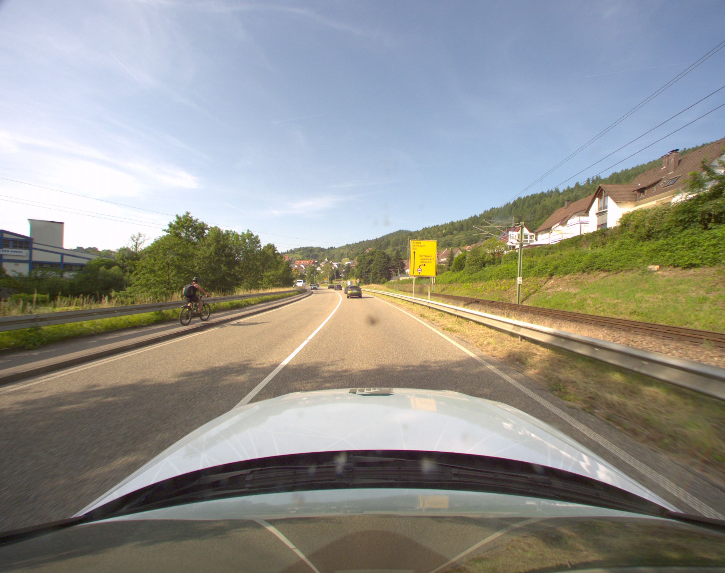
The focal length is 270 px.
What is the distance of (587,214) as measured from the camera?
48578 mm

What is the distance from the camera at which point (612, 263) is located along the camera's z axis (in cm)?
2058

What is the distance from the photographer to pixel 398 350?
632cm

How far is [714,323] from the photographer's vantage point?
34.8 feet

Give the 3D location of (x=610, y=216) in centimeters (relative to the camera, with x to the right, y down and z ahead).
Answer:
(3231, -902, 3606)

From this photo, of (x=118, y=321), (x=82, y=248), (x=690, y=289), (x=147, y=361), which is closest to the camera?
(x=147, y=361)

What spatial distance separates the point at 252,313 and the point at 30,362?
9836 mm

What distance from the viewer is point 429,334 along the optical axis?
814 cm

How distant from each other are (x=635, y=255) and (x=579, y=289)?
402 centimetres

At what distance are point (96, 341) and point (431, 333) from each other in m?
9.17

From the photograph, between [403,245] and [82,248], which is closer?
[403,245]

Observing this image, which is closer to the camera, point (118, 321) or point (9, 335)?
point (9, 335)

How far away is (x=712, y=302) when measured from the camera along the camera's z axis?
38.6 feet

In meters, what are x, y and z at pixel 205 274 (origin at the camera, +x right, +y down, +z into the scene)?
(-21.71, -1.44, 36.41)

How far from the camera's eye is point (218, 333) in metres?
9.24

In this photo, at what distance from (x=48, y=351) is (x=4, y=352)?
601 millimetres

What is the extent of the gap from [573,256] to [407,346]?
28.3 m

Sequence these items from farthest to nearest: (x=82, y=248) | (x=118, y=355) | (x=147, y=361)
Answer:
(x=82, y=248), (x=118, y=355), (x=147, y=361)

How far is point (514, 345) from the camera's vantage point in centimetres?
586

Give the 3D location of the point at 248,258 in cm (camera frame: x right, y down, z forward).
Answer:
(-1917, -412, 4352)

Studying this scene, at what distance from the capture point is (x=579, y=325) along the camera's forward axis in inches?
363

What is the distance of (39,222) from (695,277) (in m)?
110

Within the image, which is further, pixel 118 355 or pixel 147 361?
pixel 118 355
